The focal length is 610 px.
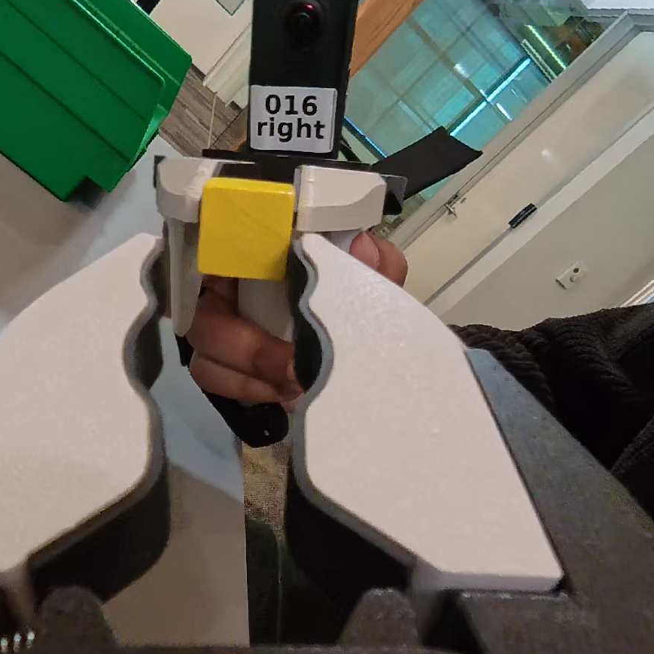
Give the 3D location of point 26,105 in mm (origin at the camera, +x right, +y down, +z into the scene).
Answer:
(-176, -130, 324)

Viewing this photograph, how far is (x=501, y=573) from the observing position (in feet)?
0.223

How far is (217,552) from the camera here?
25.3 cm

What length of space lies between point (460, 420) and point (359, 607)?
3.0cm

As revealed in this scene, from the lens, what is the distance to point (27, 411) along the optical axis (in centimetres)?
7.8

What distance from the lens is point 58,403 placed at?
0.261ft

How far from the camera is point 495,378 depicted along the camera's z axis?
92 mm

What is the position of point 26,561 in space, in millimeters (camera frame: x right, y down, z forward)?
(-32, 25, 62)

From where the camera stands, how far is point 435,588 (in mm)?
67

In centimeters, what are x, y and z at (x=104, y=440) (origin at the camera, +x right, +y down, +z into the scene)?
(-2.9, 1.4, 7.6)

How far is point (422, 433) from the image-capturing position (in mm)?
82

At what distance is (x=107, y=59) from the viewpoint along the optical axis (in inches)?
12.33

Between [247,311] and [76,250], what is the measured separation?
0.498 feet

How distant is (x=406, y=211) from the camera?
4.392 metres
